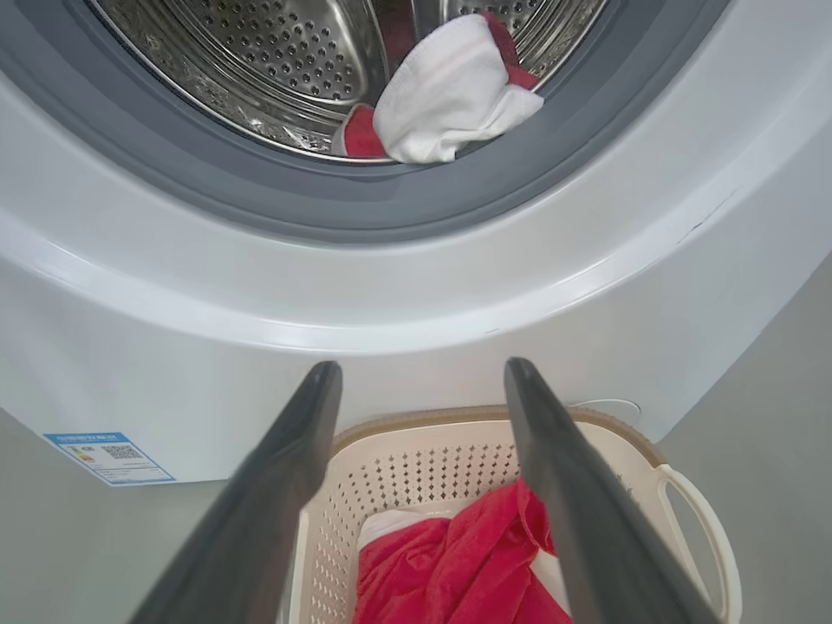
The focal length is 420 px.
Tell me how wide the white garment near 451,105 is. No need to be exact. Answer: 7 cm or so.
Which one is less deep in the scene, the basket near 419,462 or the white garment near 451,105? Answer: Looks like the white garment.
The white garment near 451,105: how long? No need to be exact. Answer: 9 cm or so.
